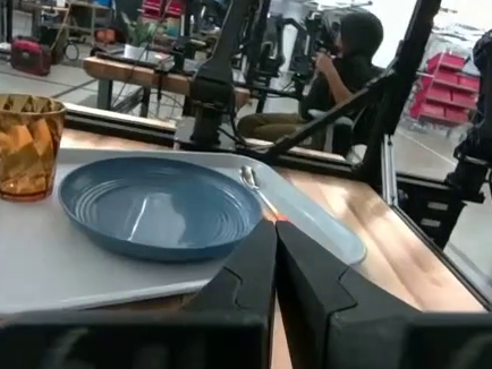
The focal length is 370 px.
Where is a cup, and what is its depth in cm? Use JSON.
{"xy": [23, 119], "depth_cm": 40.8}
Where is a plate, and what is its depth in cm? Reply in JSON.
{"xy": [157, 207], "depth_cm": 49.9}
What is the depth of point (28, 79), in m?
4.417
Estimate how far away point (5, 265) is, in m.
0.335
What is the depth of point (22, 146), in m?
0.421
